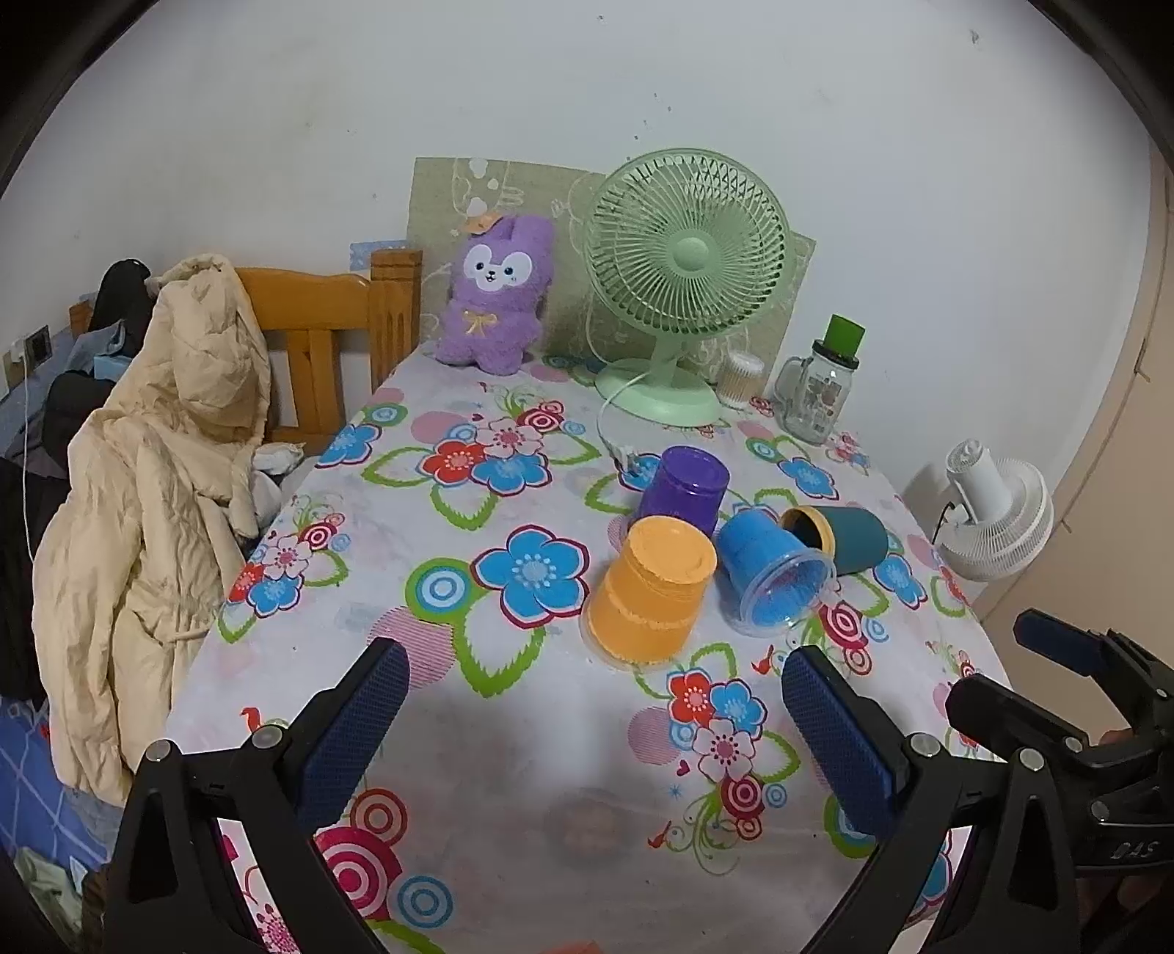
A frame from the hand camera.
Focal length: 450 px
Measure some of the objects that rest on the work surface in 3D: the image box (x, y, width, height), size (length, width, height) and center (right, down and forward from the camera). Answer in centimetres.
1. orange plastic cup: [585, 515, 132, 149]; [5.9, 5.1, 8.0]; [3.4, 7.3, 26.0] cm

